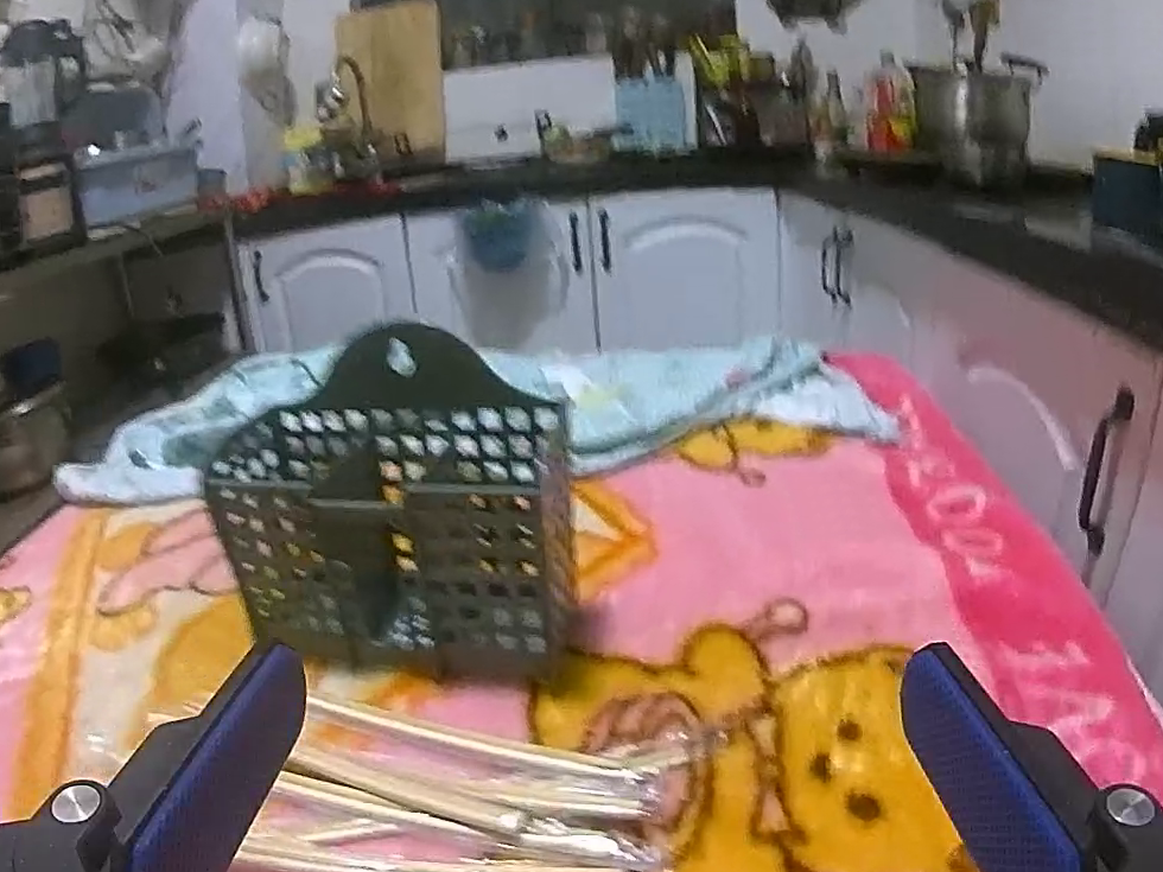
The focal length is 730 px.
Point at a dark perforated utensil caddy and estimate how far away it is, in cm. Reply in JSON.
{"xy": [388, 516], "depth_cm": 30.7}
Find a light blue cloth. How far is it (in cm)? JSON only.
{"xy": [633, 403], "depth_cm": 60.3}
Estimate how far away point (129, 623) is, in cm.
38.6
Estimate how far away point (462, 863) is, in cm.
24.1
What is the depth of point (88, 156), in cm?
104.8
